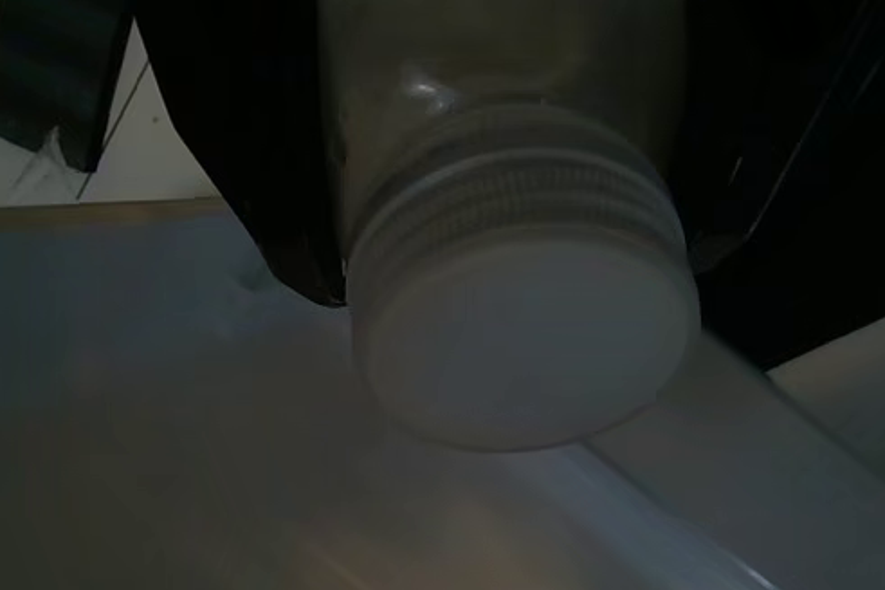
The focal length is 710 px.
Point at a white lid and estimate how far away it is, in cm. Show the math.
Pixel: (523, 300)
Edge pixels: (353, 339), (684, 263)
Span in pixels = √((684 − 353)² + (339 − 263)²) = 340 px
Real span ≈ 3.1 cm
Depth = focal length × real span / span in pixels = 710 × 3.1 / 340 = 6.5 cm
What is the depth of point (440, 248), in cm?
6.1
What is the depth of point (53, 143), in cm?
69.7
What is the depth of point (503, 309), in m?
0.063
